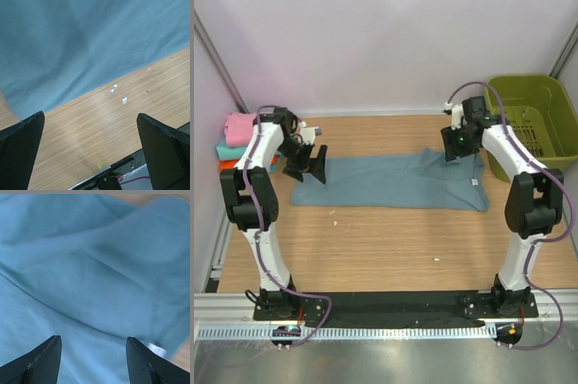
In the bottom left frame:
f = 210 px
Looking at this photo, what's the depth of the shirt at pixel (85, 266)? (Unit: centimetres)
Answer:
24.0 centimeters.
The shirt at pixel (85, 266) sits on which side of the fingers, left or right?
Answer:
Left.
